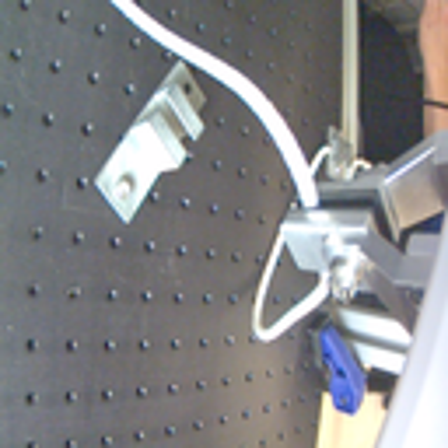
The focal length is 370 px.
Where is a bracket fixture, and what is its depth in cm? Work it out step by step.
Position in the image: (148, 138)
Opposite edges: (130, 126), (181, 162)
Apparent size = sqrt((181 - 130)^2 + (162 - 126)^2) = 62 px
True size ≈ 3.7 cm
Depth = focal length * true size / apparent size = 370 * 3.7 / 62 = 22.1 cm
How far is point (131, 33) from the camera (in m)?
0.22
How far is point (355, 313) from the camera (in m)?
0.35
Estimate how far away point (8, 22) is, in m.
0.18
